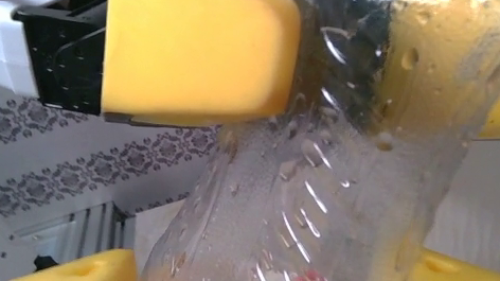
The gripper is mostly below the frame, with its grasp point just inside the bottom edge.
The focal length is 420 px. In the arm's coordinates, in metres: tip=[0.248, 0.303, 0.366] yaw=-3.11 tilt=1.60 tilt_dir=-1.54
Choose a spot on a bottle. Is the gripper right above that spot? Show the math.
Bottle: pixel (343, 172)
Spot straight below the gripper: (261, 269)
Gap right in the image ≈ 0.019 m
Gap up in the image ≈ -0.016 m (measured parallel to the ground, though from here the point appears above the landing spot)
Image right, in the arm's axes = (cos(yaw), sin(yaw)) = (cos(-3.11), sin(-3.11)) = (-1.000, -0.032)
Image up, in the arm's axes = (-sin(yaw), cos(yaw)) = (0.032, -1.000)
Move = gap right × image right + gap up × image up = 0.019 × (-1.000, -0.032) + (-0.016) × (0.032, -1.000) = (-0.020, 0.015) m
Target = tip + move = (0.248, 0.303) + (-0.020, 0.015) = (0.228, 0.318) m
Length of the move = √((-0.020)² + 0.015²) = 0.025 m
Lined up (within 0.02 m)? 0.025 ≥ 0.02, so no
